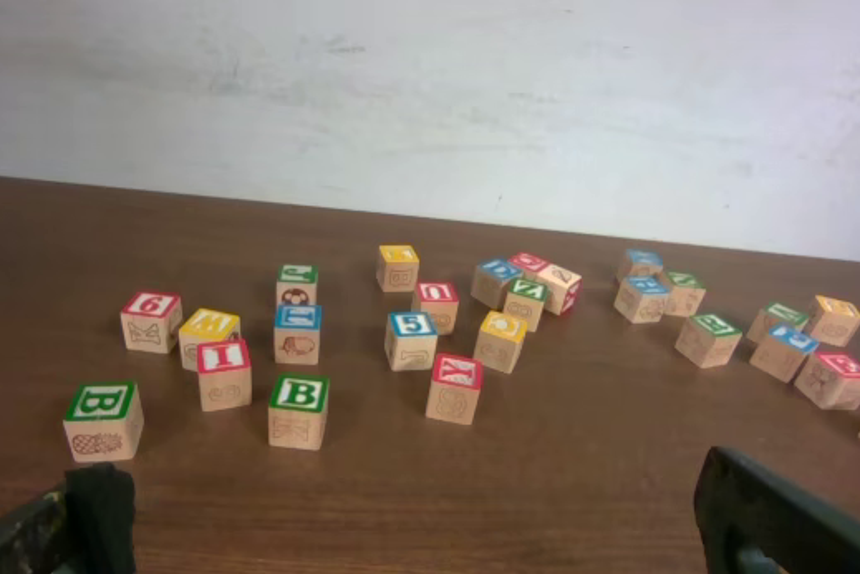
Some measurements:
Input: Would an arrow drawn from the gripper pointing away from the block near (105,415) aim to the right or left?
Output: Right
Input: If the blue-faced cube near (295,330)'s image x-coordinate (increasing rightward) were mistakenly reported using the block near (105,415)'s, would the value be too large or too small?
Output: Too small
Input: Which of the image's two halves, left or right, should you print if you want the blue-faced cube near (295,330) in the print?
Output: Left
